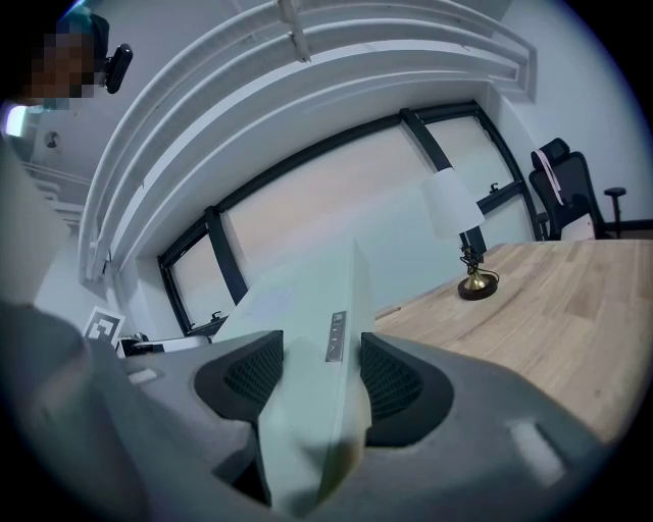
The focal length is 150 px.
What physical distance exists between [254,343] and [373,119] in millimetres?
1323

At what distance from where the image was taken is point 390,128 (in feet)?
2.884

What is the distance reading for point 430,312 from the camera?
419mm

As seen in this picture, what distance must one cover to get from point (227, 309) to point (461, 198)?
1.526 m

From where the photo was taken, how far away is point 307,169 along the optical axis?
0.976 metres

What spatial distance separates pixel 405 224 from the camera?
2.974 feet

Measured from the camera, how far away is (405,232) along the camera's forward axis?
2.981 ft

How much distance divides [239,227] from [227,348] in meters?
1.201

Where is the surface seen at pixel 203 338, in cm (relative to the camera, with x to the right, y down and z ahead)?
(-15.1, 10.0, 15.1)

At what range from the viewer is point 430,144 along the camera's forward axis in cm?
77.6

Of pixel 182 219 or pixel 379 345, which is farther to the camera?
pixel 182 219

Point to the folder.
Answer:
[312, 377]

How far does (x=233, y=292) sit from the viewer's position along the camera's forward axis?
1.012m

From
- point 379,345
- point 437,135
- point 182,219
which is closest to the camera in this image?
point 379,345

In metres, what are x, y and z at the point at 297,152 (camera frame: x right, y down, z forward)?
(-0.186, -0.725, 0.926)

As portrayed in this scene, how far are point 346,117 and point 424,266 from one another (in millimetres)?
1068

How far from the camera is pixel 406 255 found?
914mm

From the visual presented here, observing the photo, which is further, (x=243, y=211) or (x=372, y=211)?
(x=243, y=211)
